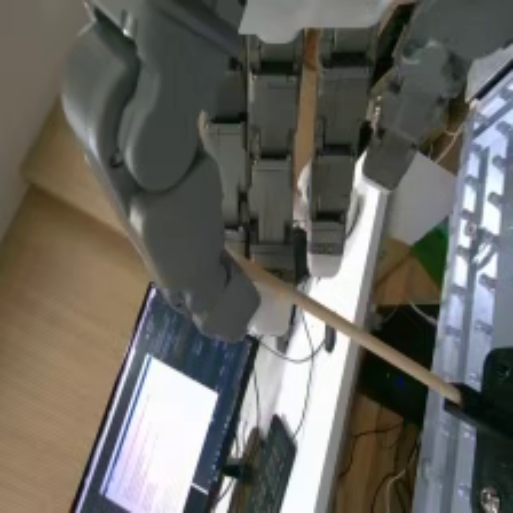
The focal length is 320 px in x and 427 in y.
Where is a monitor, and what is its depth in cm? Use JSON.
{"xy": [166, 433], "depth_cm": 79.8}
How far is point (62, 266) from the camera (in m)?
2.425
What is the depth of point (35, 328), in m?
2.310
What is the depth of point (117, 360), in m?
2.398
